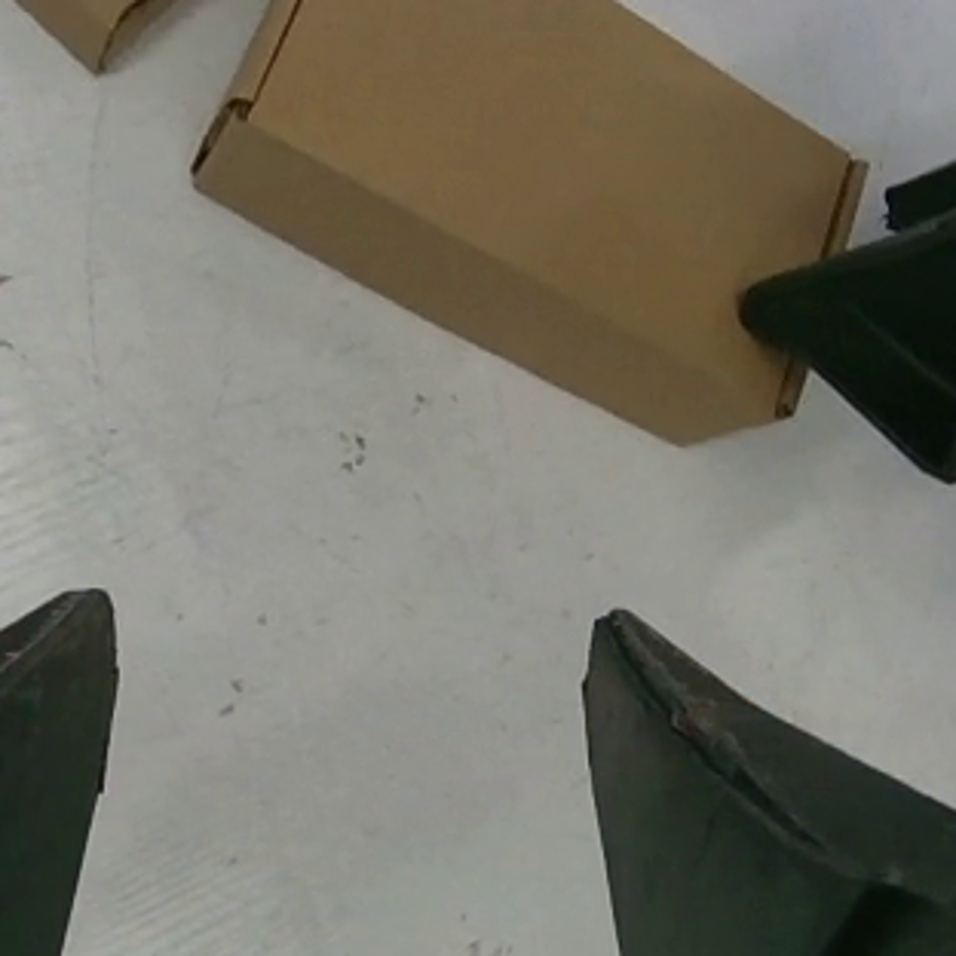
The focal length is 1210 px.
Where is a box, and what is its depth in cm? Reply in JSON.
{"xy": [470, 133], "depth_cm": 32.7}
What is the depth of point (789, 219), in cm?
36.2
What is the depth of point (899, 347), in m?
0.313
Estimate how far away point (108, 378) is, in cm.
33.2
